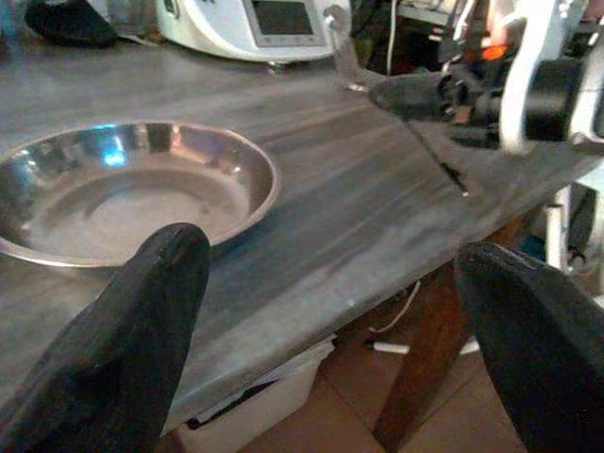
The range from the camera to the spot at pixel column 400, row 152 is 35 centimeters.
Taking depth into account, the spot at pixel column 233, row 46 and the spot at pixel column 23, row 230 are 39 centimeters apart.
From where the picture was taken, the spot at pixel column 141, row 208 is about 23 centimeters away.
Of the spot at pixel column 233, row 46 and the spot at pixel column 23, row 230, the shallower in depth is the spot at pixel column 23, row 230.
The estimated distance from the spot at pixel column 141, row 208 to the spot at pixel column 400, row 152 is 23 centimeters.
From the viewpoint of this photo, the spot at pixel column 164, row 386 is 8 centimeters away.
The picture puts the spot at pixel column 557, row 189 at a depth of 34 centimeters.
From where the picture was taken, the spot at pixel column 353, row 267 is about 22 centimeters away.
